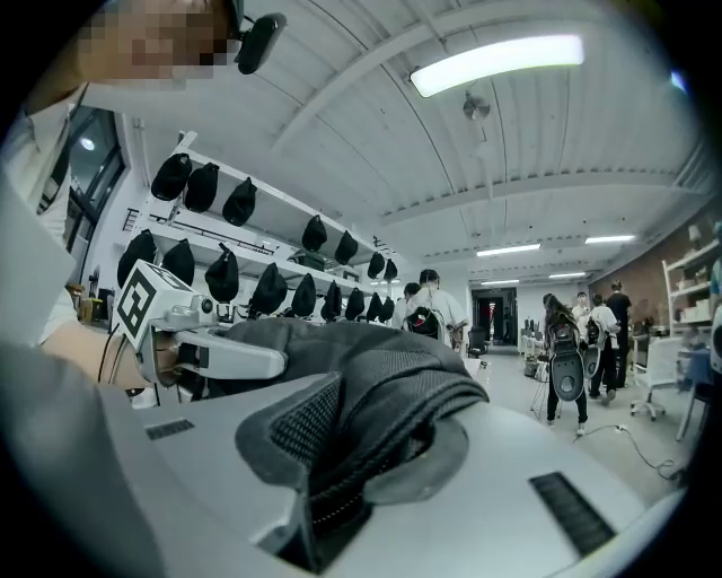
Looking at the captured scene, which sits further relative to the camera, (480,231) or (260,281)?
(480,231)

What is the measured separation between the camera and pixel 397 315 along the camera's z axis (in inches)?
69.70

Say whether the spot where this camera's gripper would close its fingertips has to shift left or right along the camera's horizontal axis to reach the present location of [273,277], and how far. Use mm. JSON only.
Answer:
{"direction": "left", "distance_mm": 430}

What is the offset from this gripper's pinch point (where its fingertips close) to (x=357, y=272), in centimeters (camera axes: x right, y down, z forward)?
(-0.9, -25.5, 169.6)

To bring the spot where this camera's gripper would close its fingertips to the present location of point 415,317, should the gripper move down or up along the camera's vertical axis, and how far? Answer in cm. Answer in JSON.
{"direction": "down", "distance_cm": 15.5}

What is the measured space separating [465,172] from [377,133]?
3.807 feet

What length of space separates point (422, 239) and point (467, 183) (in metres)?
1.70

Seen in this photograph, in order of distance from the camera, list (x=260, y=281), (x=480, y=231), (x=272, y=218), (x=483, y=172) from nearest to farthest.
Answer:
1. (x=260, y=281)
2. (x=272, y=218)
3. (x=483, y=172)
4. (x=480, y=231)

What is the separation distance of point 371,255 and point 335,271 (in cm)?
41.5

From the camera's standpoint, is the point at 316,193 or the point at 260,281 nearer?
the point at 260,281

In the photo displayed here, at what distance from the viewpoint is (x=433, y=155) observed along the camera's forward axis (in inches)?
59.25

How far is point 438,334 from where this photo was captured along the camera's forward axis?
1.22m

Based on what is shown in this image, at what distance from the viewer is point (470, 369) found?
1623 mm

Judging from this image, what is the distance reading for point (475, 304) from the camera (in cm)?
444.2

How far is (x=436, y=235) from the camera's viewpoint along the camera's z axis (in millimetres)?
3198

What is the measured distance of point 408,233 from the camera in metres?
3.24

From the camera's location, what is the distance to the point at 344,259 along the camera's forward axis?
4.266 feet

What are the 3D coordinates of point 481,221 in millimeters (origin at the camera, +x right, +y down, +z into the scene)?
(2173, -1238, 2516)

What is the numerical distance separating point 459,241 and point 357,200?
7.790ft

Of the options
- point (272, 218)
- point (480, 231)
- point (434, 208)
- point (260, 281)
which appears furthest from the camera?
point (480, 231)

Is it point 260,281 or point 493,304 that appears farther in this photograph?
point 493,304

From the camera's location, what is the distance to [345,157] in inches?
66.12

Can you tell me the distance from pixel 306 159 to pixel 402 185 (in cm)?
128.0

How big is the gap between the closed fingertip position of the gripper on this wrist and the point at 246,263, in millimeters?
1021

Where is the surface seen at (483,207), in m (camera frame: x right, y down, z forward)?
(1.943, -1.315, 2.144)

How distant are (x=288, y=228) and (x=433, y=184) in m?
1.93

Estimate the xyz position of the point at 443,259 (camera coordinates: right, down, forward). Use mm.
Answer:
(2146, -818, 3980)
